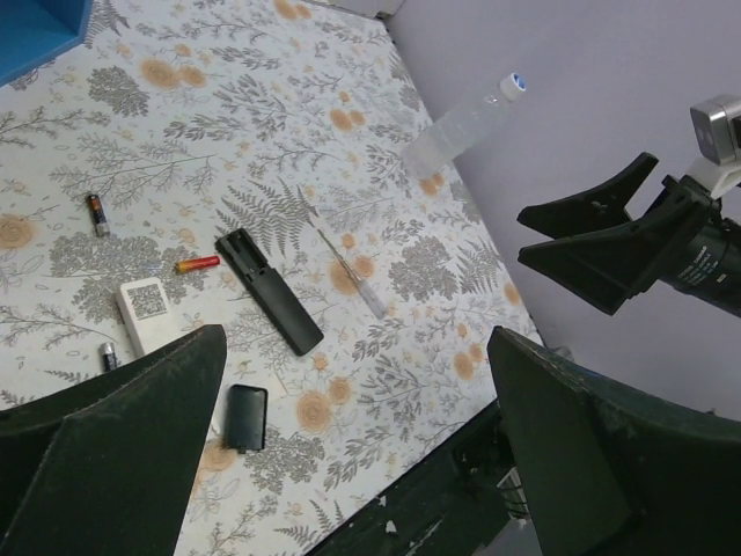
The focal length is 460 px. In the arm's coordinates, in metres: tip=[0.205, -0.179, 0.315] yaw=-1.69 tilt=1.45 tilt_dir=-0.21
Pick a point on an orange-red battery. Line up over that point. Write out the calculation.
Orange-red battery: at (210, 261)
Where the gripper would land: (120, 458)
Error right in the picture ≈ 0.031 m
Error up in the picture ≈ 0.188 m
Picture right, in the arm's axes = (cos(yaw), sin(yaw)) = (cos(-1.69), sin(-1.69)) = (-0.119, -0.993)
Picture up, in the arm's axes = (-sin(yaw), cos(yaw)) = (0.993, -0.119)
Move = error right × picture right + error up × picture up = 0.031 × (-0.119, -0.993) + 0.188 × (0.993, -0.119) = (0.183, -0.053) m
Target = tip + move = (0.205, -0.179) + (0.183, -0.053) = (0.388, -0.232) m
Length of the move = √(0.183² + (-0.053)²) = 0.191 m
Lined up to begin with (within 0.02 m)? 0.191 ≥ 0.02, so no
